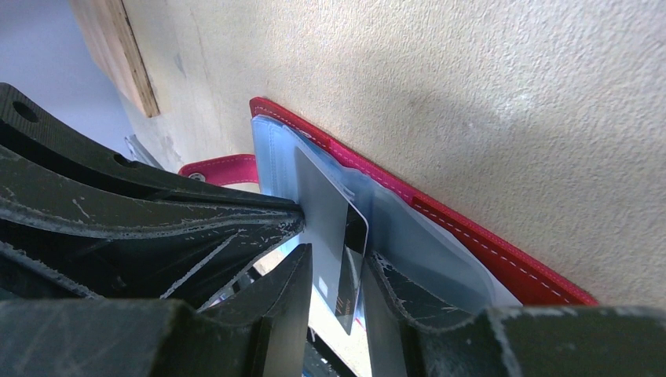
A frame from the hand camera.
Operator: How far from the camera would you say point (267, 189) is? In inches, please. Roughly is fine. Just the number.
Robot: 7
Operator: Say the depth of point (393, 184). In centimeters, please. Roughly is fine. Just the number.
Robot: 12
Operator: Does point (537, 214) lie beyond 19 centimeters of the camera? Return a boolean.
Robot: false
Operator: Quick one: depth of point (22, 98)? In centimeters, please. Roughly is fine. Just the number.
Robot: 11
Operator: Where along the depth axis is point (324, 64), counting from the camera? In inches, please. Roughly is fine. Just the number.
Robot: 5
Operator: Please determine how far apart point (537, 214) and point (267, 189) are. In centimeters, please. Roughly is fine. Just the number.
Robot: 13
